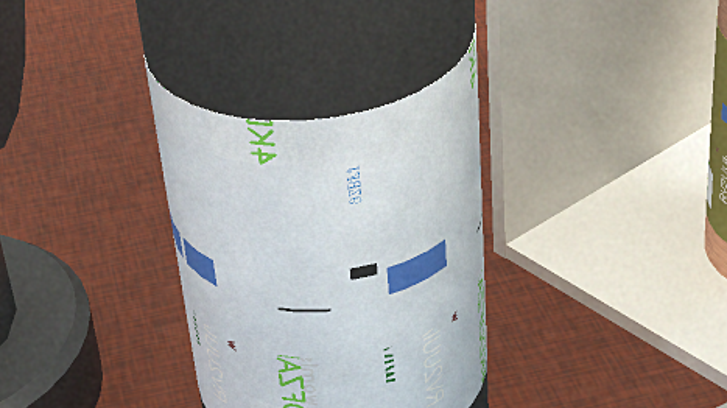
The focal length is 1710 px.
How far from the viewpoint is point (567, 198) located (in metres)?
0.632

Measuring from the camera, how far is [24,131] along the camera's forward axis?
71.7 cm

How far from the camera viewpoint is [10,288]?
21.76 inches

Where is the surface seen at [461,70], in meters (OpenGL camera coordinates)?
(0.025, 0.034, -0.438)

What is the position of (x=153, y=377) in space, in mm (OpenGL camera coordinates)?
(-72, -59, -581)

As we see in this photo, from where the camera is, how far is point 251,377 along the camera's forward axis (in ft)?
1.552

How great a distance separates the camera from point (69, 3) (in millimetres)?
809

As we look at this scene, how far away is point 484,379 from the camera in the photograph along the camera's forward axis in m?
0.511

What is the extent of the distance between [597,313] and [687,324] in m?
0.033

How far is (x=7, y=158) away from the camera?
2.301ft

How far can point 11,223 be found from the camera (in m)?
0.662

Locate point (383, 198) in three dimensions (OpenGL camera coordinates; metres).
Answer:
(0.005, 0.001, -0.435)

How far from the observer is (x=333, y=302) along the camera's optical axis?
1.476 feet
